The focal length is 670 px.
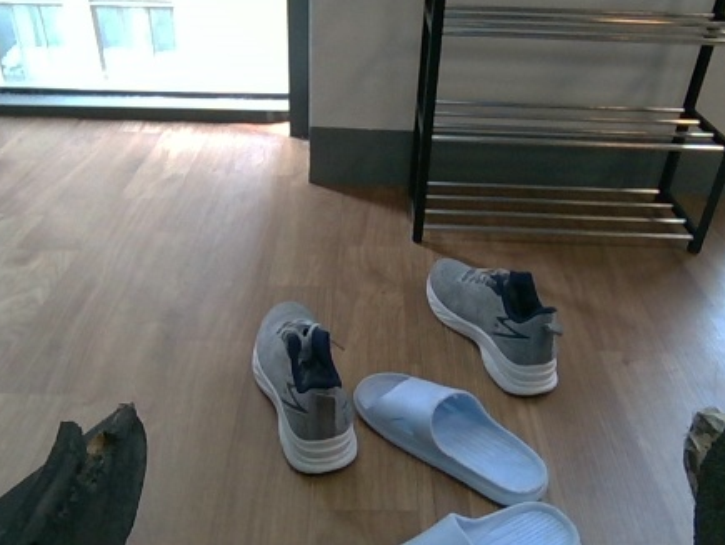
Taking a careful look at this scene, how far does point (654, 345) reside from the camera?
0.926 metres

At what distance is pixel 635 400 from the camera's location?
835mm

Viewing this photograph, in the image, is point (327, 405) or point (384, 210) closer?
point (327, 405)

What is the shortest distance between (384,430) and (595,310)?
40.4 cm

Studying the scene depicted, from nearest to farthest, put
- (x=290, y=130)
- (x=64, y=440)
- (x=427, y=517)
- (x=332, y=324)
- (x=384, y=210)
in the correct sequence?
(x=64, y=440), (x=427, y=517), (x=332, y=324), (x=384, y=210), (x=290, y=130)

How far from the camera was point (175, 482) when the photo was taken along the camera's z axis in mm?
719

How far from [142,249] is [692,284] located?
90.2 centimetres

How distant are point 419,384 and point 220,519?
268mm

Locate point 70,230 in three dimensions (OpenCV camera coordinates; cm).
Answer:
(-52.7, -7.5, 118.8)

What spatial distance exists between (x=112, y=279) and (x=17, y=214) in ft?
1.106

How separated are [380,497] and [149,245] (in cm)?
65.0

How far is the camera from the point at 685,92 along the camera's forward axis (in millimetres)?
1261

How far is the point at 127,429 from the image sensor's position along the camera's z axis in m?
0.091

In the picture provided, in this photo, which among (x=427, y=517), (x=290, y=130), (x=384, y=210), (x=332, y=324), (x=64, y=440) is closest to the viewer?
(x=64, y=440)

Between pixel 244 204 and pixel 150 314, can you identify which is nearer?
pixel 150 314

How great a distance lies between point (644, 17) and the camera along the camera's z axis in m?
1.154

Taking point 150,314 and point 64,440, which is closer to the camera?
point 64,440

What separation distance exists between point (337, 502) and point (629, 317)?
1.750 feet

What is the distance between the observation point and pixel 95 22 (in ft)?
5.866

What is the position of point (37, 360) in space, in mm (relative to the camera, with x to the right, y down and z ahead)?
(-438, 119, 880)

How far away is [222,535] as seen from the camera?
66.4 centimetres

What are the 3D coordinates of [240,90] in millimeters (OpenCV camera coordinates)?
(-347, -516, 1895)

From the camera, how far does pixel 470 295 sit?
2.947ft
